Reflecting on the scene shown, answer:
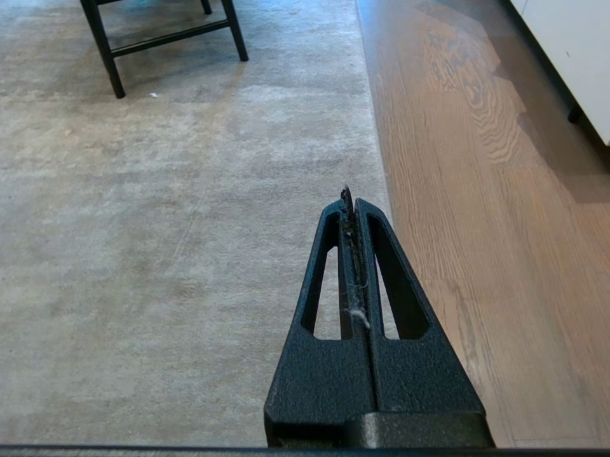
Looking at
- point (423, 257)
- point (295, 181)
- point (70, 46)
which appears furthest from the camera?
point (70, 46)

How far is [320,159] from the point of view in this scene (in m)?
1.053

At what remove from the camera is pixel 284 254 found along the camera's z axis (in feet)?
2.897

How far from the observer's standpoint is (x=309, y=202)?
3.169ft

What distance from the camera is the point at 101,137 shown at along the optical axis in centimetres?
115.3

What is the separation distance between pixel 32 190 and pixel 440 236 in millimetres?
992

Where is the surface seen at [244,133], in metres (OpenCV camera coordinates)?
(-0.159, -0.256, 1.130)

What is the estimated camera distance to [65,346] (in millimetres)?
792

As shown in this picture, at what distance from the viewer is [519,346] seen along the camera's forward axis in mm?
738

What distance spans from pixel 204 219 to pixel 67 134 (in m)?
0.537

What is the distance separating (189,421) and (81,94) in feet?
3.488

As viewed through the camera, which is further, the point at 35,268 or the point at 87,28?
the point at 87,28

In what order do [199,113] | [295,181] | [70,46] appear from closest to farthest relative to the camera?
[295,181] < [199,113] < [70,46]

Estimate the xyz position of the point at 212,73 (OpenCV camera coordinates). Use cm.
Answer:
(-28.6, -48.4, 131.0)

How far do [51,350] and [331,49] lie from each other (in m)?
1.151

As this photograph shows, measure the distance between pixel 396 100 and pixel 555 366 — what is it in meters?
0.795

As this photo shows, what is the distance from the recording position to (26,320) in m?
0.829

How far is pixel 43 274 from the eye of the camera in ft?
2.919

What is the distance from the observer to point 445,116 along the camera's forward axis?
1137 millimetres

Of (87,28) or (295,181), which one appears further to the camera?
(87,28)

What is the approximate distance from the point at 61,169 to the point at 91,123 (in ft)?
0.600

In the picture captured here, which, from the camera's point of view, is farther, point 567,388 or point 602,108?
point 602,108

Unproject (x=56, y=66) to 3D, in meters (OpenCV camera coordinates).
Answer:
(-0.817, -0.535, 1.387)
